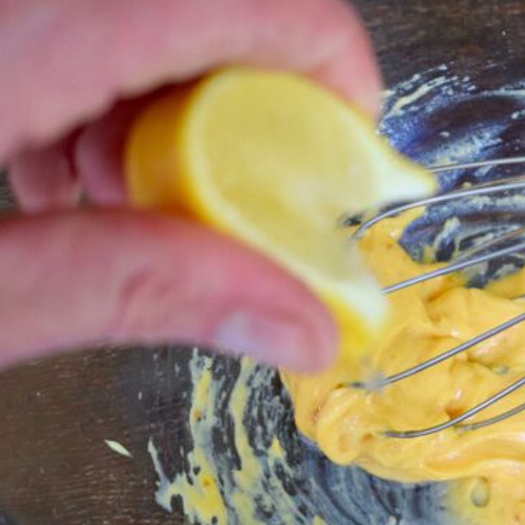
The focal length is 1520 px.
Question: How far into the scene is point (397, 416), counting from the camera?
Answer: roughly 0.400m

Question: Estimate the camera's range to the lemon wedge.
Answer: roughly 0.274m

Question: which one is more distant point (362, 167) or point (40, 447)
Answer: point (40, 447)

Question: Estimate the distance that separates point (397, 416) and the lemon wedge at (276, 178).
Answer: roughly 0.137m

